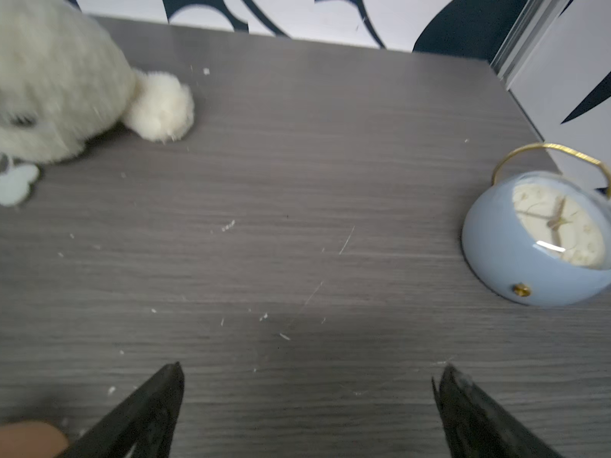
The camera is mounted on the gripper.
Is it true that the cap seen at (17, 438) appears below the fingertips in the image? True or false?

True

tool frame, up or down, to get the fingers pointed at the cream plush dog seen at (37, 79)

Up

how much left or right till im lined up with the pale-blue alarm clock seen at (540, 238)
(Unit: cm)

13.9 cm right

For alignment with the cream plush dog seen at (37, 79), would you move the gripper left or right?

Left

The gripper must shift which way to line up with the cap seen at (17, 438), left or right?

Left

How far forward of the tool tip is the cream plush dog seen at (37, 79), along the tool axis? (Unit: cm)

10.6 cm

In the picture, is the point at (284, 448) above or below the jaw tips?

Below

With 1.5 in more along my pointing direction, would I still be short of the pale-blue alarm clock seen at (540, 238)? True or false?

True

